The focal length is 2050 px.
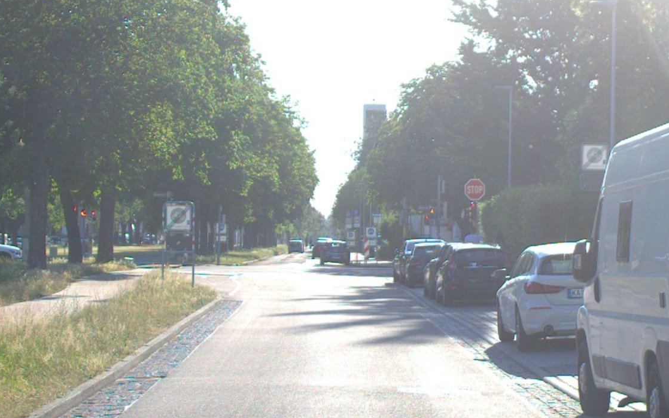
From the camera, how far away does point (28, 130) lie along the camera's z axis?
58243 mm

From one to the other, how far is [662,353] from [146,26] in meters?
41.9

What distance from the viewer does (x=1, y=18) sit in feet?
194

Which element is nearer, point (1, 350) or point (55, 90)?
point (1, 350)

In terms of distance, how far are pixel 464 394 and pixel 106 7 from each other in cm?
3553

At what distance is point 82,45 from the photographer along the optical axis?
178 ft

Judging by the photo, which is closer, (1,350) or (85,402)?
(85,402)

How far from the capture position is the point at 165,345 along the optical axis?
90.0 ft

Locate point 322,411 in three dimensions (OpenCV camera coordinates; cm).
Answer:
(-11, 175, 1789)

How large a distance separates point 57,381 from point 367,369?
16.7 ft

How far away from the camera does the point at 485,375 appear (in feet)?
76.6

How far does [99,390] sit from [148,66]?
37.7 m

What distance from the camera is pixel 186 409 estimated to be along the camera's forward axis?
18.0 metres

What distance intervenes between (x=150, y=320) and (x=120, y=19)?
23.8 m

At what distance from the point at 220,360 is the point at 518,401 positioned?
6.63 meters

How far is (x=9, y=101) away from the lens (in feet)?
159

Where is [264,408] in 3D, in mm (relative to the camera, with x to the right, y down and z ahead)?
(-621, 1757, 18144)

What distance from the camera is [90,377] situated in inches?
826

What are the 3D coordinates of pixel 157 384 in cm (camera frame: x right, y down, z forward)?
(-187, 184, 2164)

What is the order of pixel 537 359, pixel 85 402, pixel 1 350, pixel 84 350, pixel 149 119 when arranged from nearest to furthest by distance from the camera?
pixel 85 402
pixel 1 350
pixel 84 350
pixel 537 359
pixel 149 119

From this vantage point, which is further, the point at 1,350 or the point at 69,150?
the point at 69,150

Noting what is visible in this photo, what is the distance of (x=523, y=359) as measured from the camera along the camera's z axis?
26762 mm

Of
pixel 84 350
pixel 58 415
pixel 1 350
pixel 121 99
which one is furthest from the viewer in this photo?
pixel 121 99
